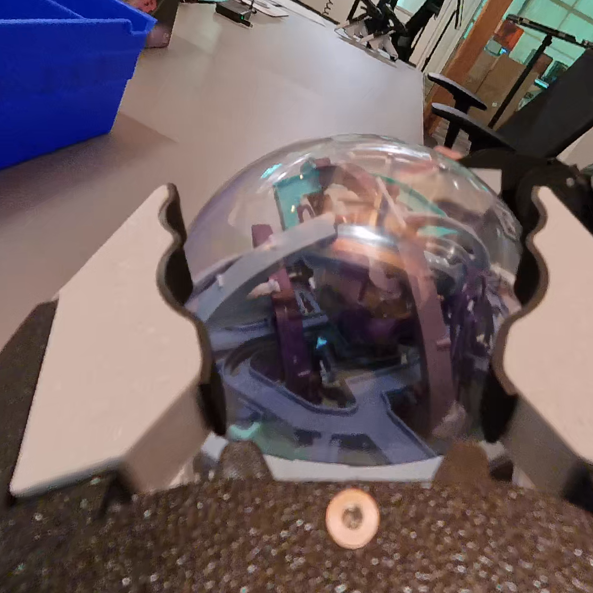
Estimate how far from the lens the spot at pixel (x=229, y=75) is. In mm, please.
Depth: 608 millimeters.

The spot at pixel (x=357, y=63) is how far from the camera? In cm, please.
It's about 116.7 centimeters away.

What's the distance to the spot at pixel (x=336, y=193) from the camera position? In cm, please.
I'd estimate 14.5 centimeters.

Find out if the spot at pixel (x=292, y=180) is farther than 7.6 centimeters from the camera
yep

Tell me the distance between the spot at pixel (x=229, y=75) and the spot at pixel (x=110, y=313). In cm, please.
Looks like 62.1 centimeters.

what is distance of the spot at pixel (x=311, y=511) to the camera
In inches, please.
Close to 2.2 inches.

